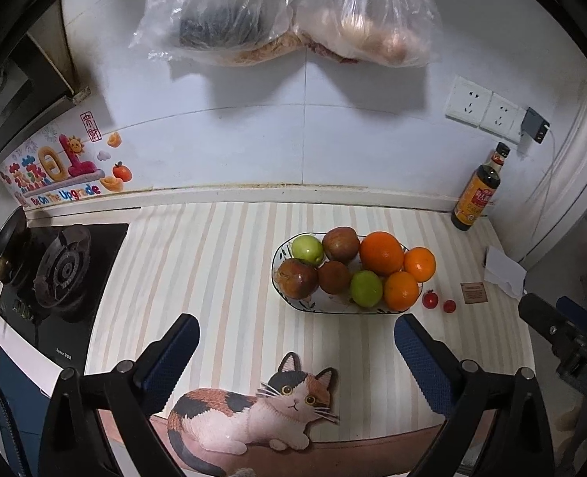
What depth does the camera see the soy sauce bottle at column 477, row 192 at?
40 cm

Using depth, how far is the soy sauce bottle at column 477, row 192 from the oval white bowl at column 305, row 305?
44 cm

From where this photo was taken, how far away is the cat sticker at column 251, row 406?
29 cm

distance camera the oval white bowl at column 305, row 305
38 cm

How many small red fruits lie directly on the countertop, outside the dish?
Two small red fruits lie directly on the countertop.

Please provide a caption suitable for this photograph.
Robotic arms stand ready before a kitchen counter set with a dish of assorted fruit.

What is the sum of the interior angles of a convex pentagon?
The interior angles of a convex pentagon sum to 540 degrees.

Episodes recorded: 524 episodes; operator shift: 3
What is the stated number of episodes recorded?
524 episodes

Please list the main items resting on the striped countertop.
A dish of fruit, a dark bottle, two small red fruits, a small brown rectangular item and a whitish cloth or packet

